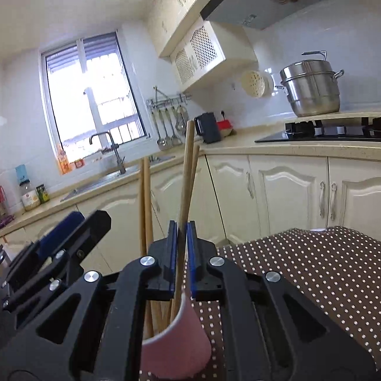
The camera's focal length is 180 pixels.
**Question:** Tell me: pixel (117,70) or pixel (218,165), which is nearer the camera?
**Answer:** pixel (218,165)

**Question:** How far is pixel (117,70) to pixel (106,51)?
**Answer:** 28.2 centimeters

**Question:** Pixel (106,51) is less than 320 centimeters from camera, true? True or false?
**Answer:** true

**Question:** Which sits in front relative to the camera, pixel (86,70) or pixel (309,74)?
**Answer:** pixel (309,74)

